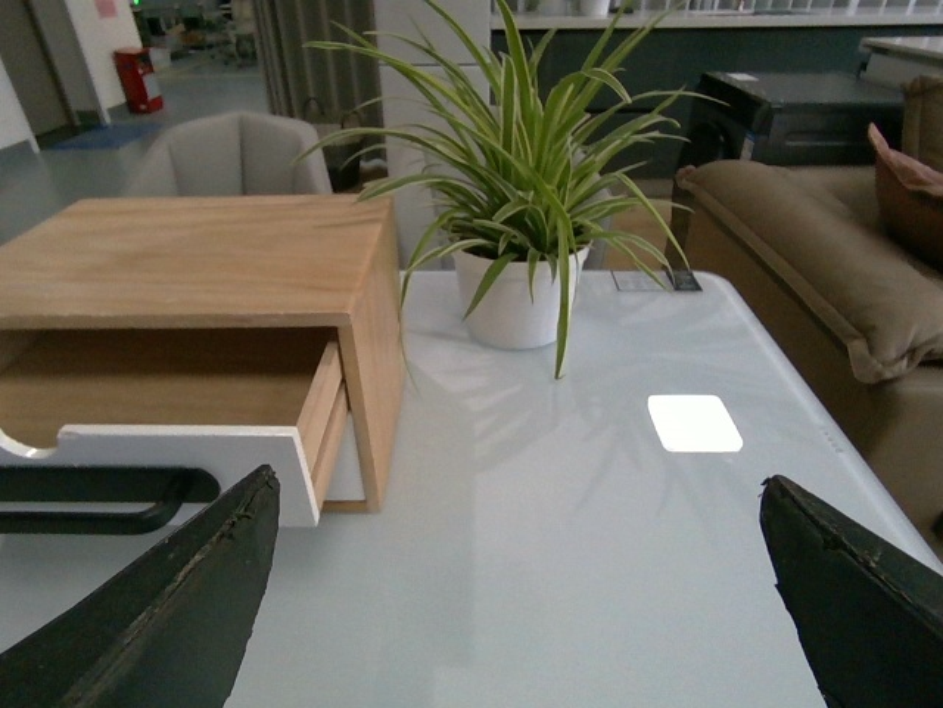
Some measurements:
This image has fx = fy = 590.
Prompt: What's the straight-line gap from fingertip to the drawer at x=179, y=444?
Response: About 11.5 inches straight-line.

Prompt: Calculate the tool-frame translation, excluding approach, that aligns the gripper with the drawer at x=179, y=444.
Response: Move the gripper 6.9 inches to the left and 5.4 inches down.

